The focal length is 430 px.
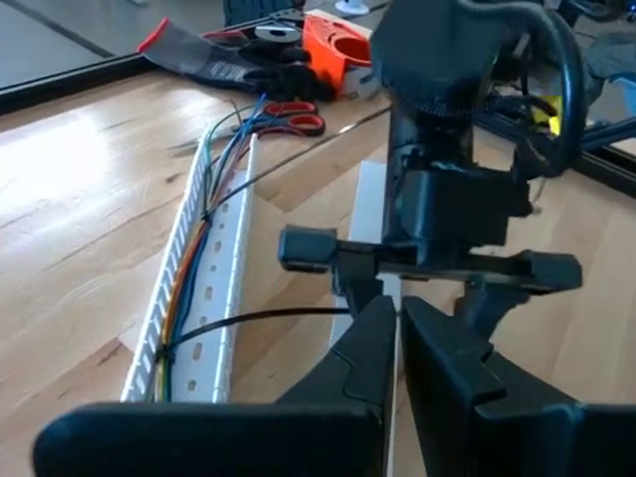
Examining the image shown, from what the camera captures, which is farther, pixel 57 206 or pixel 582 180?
pixel 582 180

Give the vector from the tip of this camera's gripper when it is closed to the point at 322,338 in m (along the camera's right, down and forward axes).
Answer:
(-0.015, 0.056, 0.217)

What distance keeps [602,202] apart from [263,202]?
1.337ft

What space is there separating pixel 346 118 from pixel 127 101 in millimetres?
269

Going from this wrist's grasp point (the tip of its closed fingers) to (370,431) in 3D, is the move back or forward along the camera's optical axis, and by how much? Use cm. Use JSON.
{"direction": "back", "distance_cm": 7.4}

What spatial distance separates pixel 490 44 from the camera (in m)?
0.194

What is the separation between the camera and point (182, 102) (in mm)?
550

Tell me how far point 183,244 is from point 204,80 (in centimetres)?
31.1

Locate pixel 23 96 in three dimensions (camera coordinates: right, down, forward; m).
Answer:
(-0.329, -0.159, 0.507)

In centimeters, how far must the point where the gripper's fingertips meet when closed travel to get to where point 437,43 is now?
15.0

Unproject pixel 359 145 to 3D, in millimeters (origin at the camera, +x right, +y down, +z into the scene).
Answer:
(52, -114, 523)

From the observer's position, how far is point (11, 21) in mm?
2797

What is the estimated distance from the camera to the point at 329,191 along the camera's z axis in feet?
1.483

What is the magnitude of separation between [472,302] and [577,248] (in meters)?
0.257

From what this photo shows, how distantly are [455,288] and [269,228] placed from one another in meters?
0.177

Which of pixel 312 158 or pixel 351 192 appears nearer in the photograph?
pixel 351 192

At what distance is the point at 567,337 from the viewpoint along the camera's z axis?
0.345m

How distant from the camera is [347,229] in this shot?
0.413m

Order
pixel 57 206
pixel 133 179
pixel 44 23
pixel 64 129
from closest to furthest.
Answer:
pixel 57 206
pixel 133 179
pixel 64 129
pixel 44 23

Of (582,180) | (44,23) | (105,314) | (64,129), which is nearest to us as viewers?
(105,314)

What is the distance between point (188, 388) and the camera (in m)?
0.290

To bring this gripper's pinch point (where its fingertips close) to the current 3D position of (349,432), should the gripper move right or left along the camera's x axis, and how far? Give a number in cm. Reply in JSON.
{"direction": "left", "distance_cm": 1.7}

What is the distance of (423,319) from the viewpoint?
0.284ft

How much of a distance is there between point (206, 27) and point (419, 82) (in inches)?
131.80

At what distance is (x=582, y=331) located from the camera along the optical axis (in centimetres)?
35.1

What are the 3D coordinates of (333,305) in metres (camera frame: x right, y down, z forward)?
(0.013, 0.055, 0.350)

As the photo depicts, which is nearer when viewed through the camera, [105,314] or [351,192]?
[105,314]
